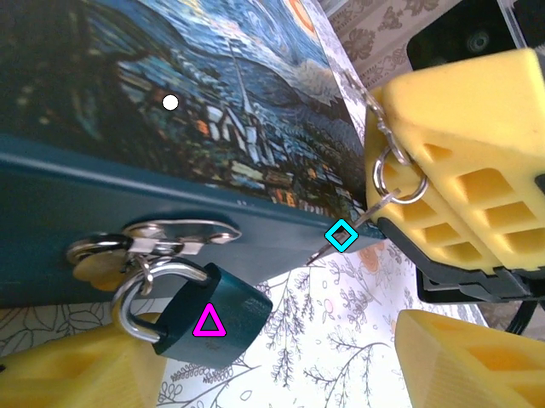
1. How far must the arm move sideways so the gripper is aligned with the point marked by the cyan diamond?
1.5 cm to the right
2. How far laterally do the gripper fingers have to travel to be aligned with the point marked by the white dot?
2.0 cm to the left
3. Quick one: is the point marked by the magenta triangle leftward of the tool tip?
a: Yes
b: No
a
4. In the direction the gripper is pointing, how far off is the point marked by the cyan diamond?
0.5 cm
